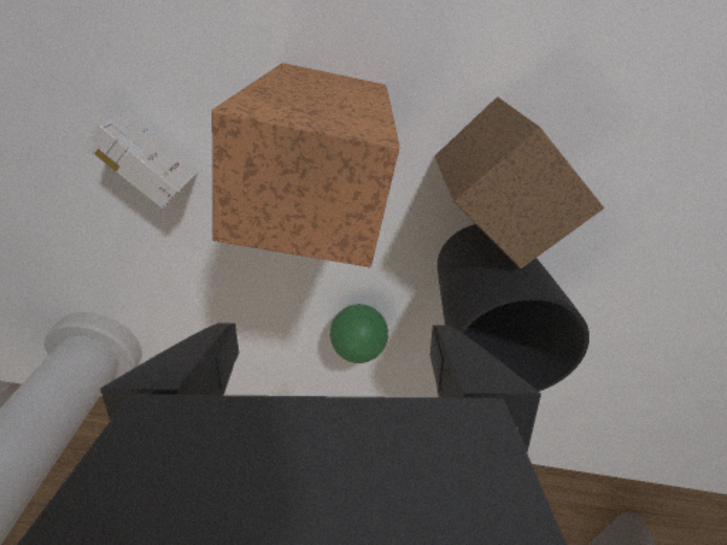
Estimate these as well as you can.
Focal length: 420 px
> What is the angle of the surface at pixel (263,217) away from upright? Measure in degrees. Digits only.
90
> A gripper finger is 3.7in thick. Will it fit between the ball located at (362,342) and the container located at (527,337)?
No
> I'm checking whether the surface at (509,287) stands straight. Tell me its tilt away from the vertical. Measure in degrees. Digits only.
2
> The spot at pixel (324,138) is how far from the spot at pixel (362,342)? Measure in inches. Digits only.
9.3
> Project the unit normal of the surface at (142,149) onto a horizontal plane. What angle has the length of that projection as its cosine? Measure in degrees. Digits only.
1
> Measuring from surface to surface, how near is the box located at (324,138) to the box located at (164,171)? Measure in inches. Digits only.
2.8
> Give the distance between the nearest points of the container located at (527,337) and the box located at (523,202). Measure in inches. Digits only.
0.2
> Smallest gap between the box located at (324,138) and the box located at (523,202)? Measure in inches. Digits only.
1.9
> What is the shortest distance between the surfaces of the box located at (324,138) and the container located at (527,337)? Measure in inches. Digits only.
3.7
